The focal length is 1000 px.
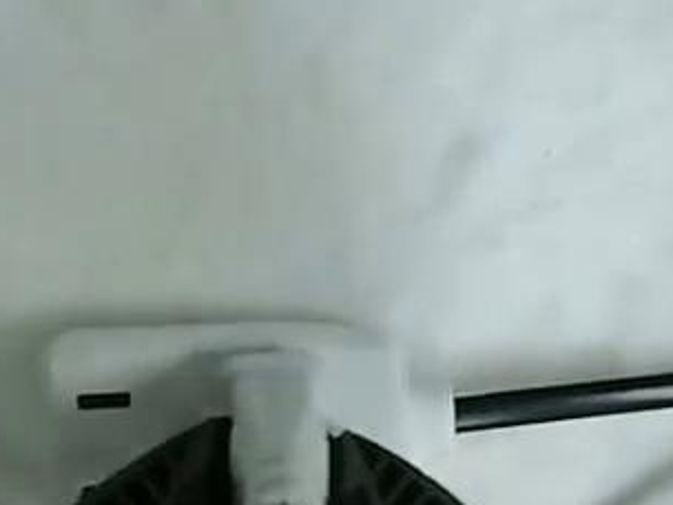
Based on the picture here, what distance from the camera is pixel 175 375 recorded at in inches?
6.10

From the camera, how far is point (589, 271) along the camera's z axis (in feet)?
0.52

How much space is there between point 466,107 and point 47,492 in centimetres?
9.0

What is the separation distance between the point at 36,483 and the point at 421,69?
8.9 centimetres

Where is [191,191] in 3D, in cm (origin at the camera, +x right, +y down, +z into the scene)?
(-2.2, -0.9, 15.4)

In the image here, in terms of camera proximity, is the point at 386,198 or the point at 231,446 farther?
the point at 386,198

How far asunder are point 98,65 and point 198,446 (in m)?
0.06

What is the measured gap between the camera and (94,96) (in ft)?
0.50

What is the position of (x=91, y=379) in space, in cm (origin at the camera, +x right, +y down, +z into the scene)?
(-3.8, 2.0, 15.4)

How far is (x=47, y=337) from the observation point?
6.15 inches

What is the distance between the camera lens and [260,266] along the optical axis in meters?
0.16

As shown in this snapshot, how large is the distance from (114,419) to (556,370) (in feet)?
0.23

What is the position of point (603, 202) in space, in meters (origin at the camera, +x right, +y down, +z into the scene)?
(0.042, -0.008, 0.158)

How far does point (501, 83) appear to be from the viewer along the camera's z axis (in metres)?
0.15

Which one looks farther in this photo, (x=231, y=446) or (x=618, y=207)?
(x=618, y=207)

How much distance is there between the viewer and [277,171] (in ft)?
0.51

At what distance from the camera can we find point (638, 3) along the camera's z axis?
6.07 inches

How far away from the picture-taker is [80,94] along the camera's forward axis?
0.15m

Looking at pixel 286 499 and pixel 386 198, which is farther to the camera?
pixel 386 198

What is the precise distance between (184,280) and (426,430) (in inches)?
1.79
